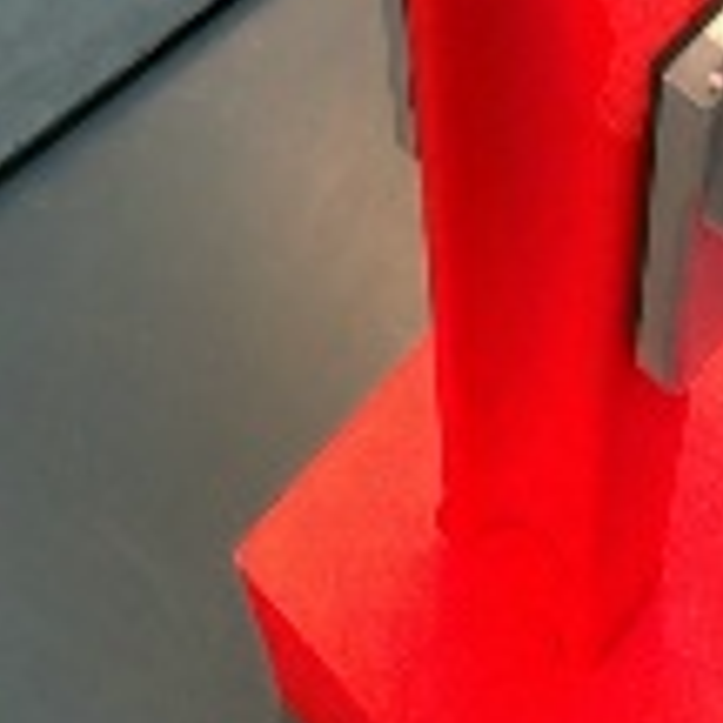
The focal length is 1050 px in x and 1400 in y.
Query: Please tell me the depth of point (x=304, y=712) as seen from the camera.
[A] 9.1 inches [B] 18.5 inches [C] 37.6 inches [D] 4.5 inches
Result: A
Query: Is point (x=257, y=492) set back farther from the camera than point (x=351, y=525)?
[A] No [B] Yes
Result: B
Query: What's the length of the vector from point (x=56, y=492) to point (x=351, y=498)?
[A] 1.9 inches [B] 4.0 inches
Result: B
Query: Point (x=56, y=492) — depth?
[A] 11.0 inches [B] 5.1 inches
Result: A
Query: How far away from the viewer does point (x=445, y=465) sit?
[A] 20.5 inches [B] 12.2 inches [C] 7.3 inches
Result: C
